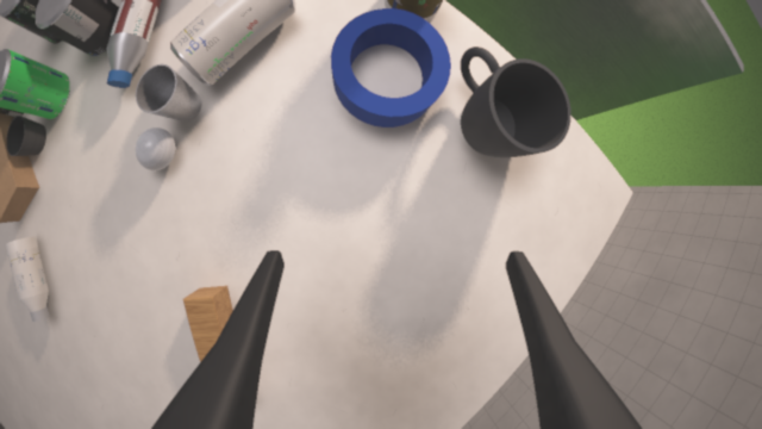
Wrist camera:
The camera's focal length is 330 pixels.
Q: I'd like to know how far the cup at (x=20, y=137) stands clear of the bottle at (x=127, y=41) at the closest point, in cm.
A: 15.1
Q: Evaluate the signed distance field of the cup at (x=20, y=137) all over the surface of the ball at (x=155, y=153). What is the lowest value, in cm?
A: 20.3
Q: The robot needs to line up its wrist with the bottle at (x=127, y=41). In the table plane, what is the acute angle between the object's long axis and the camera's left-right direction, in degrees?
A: 85
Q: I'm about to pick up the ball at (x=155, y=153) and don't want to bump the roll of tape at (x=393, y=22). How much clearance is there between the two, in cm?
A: 17.5
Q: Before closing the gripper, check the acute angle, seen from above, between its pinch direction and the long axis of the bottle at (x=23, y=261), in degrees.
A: 77
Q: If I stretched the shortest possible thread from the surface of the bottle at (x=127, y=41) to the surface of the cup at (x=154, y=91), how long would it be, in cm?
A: 5.9
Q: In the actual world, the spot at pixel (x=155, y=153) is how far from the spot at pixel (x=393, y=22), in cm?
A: 26.0
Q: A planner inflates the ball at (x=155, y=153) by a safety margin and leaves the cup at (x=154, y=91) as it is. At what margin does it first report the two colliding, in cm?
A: 1.3
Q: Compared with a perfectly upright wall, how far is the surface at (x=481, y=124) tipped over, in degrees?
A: 1
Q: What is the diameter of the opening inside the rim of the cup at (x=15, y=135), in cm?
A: 5.2
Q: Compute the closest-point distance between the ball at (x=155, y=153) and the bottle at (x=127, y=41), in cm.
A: 6.8
